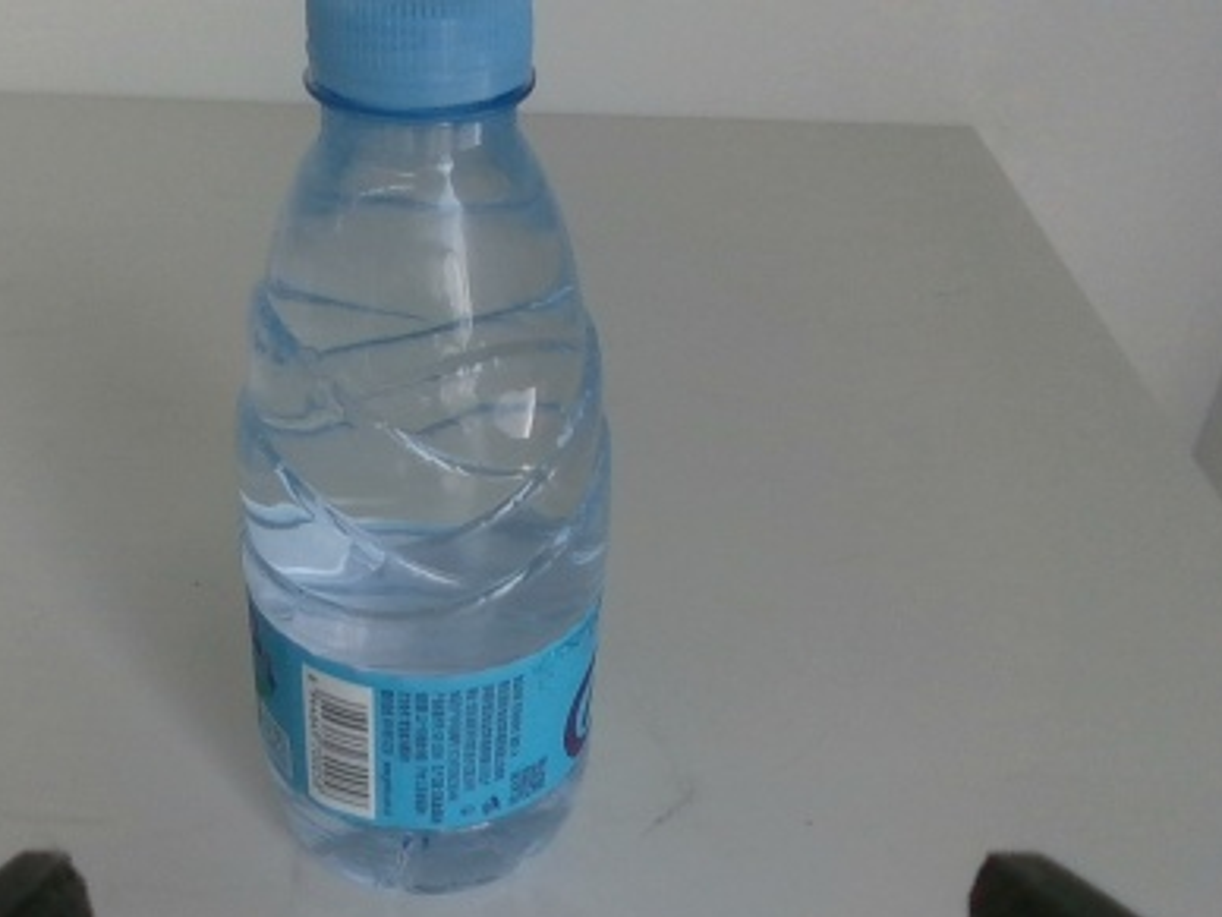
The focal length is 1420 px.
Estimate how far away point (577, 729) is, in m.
0.273
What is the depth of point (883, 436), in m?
0.420
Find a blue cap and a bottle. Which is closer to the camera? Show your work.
Blue cap: at (401, 51), depth: about 19.1 cm
Bottle: at (420, 426), depth: about 21.7 cm
Comparison: 19.1 < 21.7
Answer: blue cap
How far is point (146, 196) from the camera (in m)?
0.525
